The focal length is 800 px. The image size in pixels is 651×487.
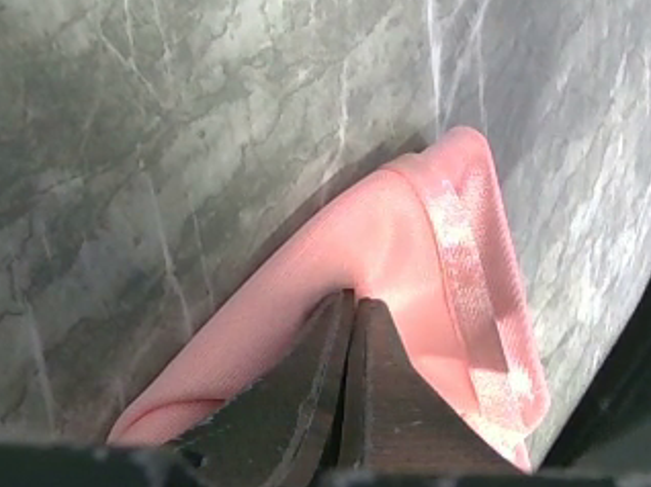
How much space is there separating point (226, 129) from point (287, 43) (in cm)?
2.0

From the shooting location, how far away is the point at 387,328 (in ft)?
0.41

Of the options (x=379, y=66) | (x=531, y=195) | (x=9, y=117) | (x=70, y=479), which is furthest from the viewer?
(x=531, y=195)

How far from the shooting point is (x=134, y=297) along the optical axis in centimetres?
12.0

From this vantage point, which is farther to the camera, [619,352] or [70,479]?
[619,352]

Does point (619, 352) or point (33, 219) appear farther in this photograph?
point (619, 352)

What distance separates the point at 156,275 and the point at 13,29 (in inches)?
1.61

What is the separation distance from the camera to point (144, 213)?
0.12 m

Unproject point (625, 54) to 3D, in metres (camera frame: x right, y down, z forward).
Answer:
(0.101, -0.064, 0.260)

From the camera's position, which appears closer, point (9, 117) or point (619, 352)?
point (9, 117)

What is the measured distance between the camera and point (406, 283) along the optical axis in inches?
6.32

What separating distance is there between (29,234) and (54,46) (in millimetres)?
24

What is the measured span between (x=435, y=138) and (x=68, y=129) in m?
0.09

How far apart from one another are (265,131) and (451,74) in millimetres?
60

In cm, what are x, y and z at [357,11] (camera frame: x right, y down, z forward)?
(0.6, -4.3, 14.8)

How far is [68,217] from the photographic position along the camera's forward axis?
0.11m

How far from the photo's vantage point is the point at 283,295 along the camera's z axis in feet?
0.45

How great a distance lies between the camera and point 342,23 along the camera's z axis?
0.14 meters

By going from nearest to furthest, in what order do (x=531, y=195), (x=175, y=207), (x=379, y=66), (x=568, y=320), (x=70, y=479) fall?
(x=70, y=479), (x=175, y=207), (x=379, y=66), (x=531, y=195), (x=568, y=320)

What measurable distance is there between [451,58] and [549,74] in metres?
0.05

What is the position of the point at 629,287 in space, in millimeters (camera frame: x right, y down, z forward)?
(119, 17, 307)

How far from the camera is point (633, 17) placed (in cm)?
26.1

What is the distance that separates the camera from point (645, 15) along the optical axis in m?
0.27
